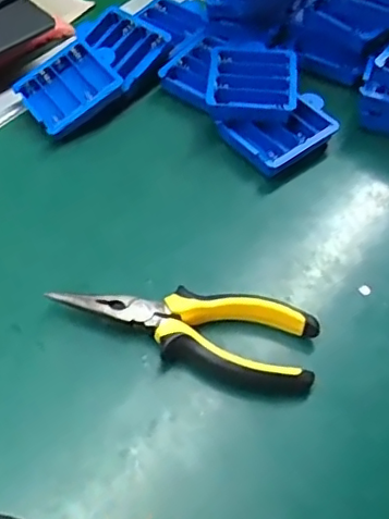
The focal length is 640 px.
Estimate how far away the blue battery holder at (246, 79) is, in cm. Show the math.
Opposite edges: (207, 83), (297, 83)
Real span ≈ 7.0 cm
Span in pixels = 297 − 207 = 90 px
Distance = focal length × real span ÷ span in pixels = 640 × 7.0 ÷ 90 = 49.8 cm
